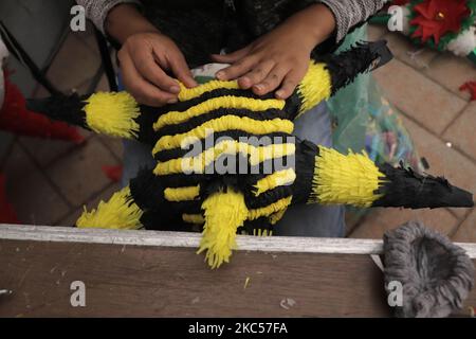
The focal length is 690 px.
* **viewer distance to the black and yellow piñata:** 97.3 centimeters.
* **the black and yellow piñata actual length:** 66.0 centimeters.
